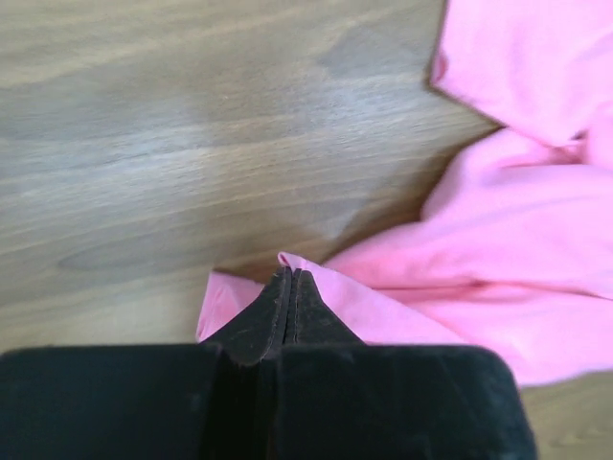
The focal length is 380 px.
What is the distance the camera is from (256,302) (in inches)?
4.20

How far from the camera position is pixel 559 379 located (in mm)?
232

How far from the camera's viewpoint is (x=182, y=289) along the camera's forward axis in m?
0.190

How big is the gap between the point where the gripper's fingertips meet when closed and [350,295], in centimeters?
4.4

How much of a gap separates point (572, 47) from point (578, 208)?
8.5cm

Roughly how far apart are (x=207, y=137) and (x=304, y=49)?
0.060 metres

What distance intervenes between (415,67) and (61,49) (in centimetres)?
15.8

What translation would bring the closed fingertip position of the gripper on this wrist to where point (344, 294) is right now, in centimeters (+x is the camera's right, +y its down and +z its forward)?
(2.3, 1.3, 3.3)

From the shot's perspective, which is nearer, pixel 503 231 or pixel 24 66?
pixel 24 66

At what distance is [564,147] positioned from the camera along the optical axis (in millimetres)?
193

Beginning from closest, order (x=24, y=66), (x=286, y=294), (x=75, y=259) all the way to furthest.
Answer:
(x=286, y=294) → (x=24, y=66) → (x=75, y=259)

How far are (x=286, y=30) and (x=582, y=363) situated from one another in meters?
0.256

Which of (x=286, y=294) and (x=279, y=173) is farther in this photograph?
(x=279, y=173)

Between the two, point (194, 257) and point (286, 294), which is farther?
point (194, 257)

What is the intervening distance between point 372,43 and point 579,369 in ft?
0.754

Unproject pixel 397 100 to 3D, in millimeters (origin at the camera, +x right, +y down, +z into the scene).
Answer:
(44, -67, 186)

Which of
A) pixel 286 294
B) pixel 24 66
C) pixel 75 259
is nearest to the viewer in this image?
pixel 286 294

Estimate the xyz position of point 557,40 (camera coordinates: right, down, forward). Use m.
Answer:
(0.128, -0.100, 0.191)

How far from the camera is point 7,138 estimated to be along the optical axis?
0.159m

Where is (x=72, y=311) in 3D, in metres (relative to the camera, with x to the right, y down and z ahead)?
(-0.117, 0.038, 0.183)

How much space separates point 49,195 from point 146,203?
42 mm

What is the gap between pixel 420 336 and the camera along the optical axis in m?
0.185

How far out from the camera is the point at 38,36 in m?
0.152

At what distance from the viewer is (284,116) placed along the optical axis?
0.584 feet

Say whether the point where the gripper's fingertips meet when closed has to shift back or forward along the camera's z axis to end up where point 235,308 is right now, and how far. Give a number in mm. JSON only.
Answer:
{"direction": "forward", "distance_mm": 36}

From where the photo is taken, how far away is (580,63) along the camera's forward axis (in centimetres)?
19.6

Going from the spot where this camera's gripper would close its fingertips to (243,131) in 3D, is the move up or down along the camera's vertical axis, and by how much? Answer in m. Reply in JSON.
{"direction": "up", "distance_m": 0.065}
